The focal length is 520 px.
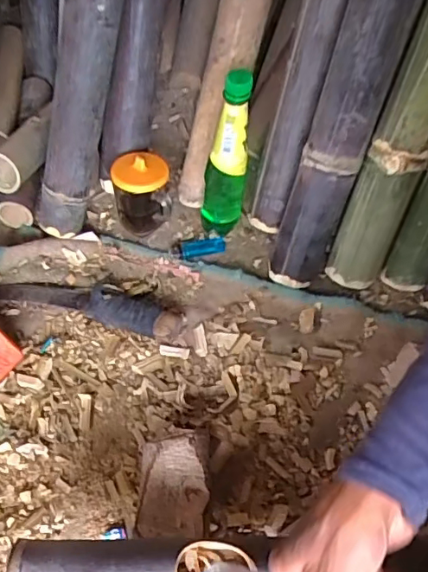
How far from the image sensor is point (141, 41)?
731 mm

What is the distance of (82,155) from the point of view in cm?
71.7

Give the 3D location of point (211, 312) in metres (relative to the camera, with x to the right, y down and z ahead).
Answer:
(-0.007, 0.043, 0.711)

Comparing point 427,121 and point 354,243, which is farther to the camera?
point 354,243

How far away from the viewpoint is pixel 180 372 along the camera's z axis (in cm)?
64.9

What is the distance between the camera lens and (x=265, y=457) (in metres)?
0.587

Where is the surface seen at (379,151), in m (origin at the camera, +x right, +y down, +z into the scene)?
(0.178, -0.138, 0.663)

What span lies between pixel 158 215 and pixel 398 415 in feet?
1.641

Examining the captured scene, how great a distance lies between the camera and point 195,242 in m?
0.786

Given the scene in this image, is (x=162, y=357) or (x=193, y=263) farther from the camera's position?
(x=193, y=263)

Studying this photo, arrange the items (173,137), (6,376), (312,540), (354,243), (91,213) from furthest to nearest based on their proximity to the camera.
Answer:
(173,137) → (91,213) → (354,243) → (6,376) → (312,540)

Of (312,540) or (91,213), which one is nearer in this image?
(312,540)

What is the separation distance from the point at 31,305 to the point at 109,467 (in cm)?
26.3

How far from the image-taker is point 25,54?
91.8 cm

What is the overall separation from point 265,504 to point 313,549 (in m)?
0.231

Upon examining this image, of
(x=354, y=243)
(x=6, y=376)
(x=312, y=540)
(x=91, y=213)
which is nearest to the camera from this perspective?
(x=312, y=540)

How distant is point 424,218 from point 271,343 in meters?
0.229

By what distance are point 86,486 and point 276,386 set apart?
26.1 cm

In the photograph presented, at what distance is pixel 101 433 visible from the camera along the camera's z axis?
23.27 inches

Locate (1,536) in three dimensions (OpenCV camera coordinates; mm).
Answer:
(-230, 270, 493)

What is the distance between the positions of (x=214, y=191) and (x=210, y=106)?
0.344 ft

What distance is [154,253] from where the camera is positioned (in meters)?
0.783

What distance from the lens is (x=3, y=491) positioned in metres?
0.531
